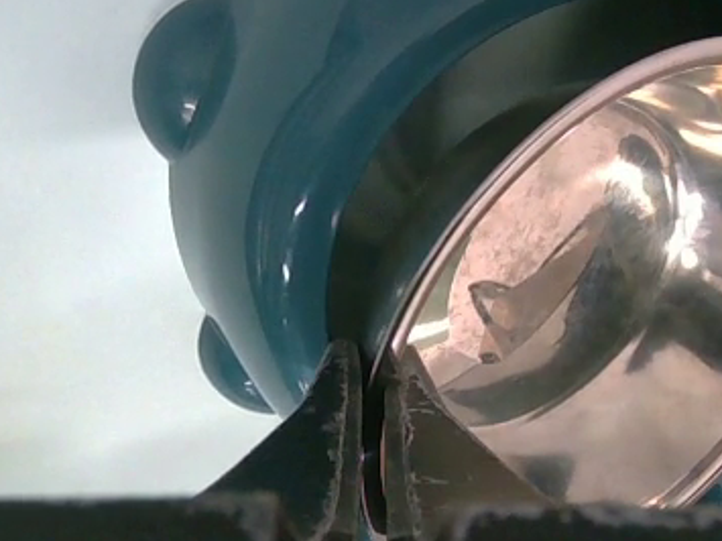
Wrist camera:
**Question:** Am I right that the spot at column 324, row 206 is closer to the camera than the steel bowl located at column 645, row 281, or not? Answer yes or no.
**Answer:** yes

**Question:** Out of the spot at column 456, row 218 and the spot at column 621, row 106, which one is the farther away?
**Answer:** spot at column 621, row 106

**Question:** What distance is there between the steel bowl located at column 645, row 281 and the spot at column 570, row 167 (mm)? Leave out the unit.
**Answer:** 37

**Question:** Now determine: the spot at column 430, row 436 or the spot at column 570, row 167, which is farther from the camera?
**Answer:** spot at column 570, row 167

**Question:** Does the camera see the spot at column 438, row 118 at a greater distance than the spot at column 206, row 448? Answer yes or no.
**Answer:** no

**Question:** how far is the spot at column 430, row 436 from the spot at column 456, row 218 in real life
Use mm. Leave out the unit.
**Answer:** 37

